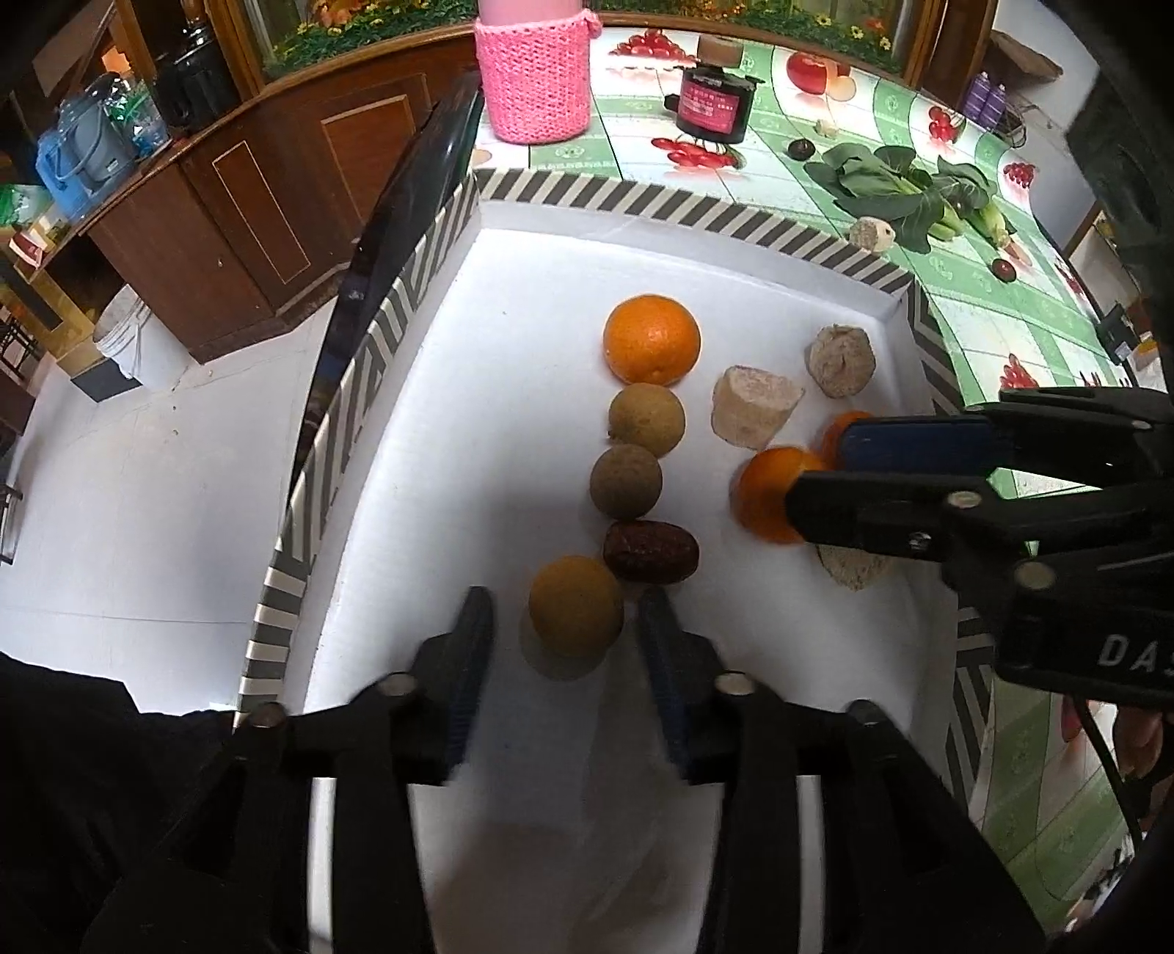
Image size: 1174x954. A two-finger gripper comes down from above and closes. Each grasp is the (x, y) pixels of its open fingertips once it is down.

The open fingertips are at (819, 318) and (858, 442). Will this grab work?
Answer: No

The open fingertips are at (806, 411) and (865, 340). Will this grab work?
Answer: Yes

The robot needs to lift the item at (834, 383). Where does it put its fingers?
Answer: [[781, 382], [885, 371]]

